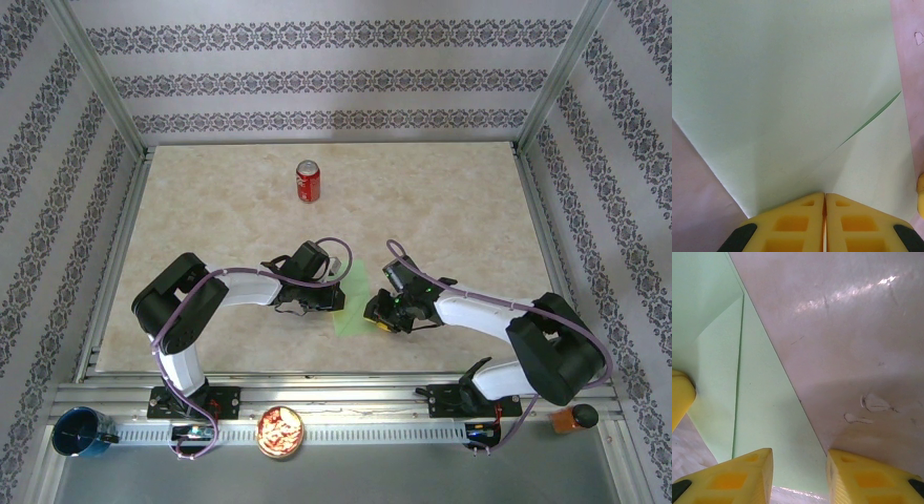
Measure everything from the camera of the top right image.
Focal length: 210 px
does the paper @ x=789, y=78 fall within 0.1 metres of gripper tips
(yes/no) yes
